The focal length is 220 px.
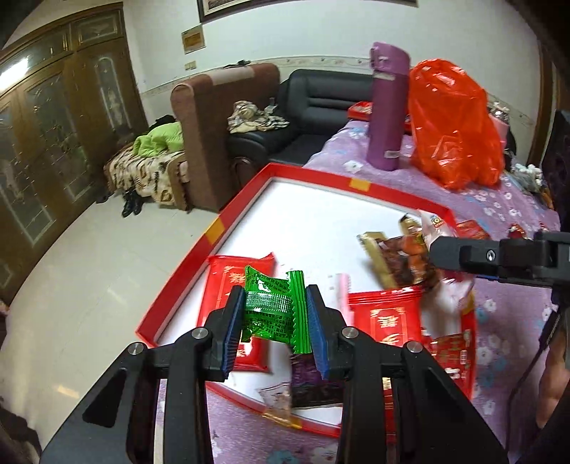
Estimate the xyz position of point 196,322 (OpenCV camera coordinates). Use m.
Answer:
(-0.066, 0.074, 0.166)

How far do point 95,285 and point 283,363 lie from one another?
1.646m

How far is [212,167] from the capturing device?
4.176 ft

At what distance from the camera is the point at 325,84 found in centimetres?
127.2

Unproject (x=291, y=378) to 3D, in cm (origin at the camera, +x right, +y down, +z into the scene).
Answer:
(1.2, 9.6, 12.4)

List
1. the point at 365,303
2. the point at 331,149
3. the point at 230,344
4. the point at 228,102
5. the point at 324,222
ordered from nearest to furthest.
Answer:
1. the point at 230,344
2. the point at 365,303
3. the point at 324,222
4. the point at 331,149
5. the point at 228,102

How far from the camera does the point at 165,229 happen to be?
1482mm

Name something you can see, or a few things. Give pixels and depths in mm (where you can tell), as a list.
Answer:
- red-rimmed white tray [313,210]: 261 mm
- purple flask [386,107]: 273 mm
- orange plastic bag [452,125]
- green snack packet [273,310]: 102 mm

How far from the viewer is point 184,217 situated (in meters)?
1.550

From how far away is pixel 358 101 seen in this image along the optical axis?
1227mm

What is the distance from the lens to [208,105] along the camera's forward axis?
103.1cm

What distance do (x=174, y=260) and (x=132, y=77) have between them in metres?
2.700

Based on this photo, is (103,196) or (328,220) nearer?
(328,220)

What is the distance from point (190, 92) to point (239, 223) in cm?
104.1

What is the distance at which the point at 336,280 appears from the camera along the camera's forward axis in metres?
0.189

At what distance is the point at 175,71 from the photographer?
1840mm

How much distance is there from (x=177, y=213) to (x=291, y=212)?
1.553 metres

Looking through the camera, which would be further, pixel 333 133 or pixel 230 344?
pixel 333 133
